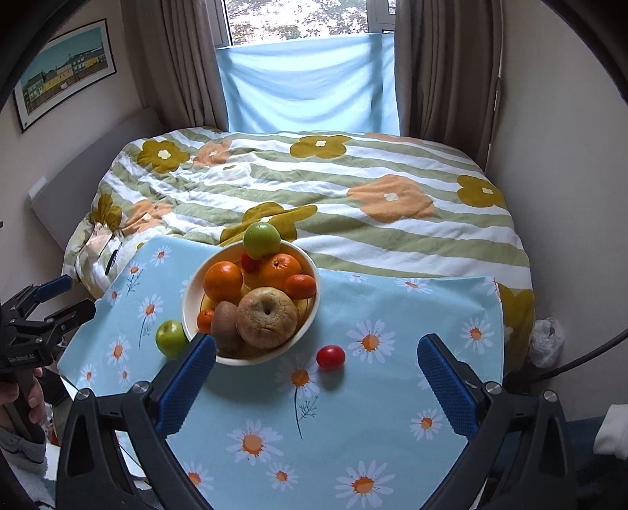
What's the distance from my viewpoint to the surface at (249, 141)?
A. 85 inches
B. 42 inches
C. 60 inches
B. 42 inches
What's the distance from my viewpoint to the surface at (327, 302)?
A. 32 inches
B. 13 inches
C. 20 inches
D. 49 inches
B. 13 inches
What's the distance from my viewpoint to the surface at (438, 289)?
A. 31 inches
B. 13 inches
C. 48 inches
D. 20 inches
B. 13 inches
